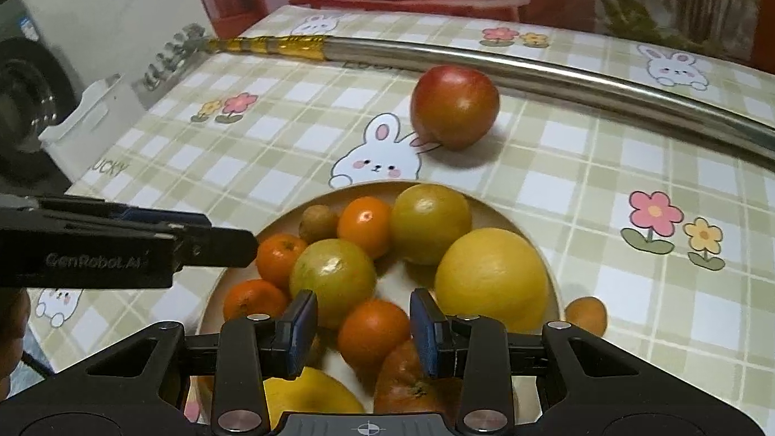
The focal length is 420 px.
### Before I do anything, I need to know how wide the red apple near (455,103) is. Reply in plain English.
The red apple near (455,103): about 63 mm.

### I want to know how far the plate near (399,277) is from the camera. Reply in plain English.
245 mm from the camera.

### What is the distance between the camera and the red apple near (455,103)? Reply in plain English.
About 282 mm from the camera.

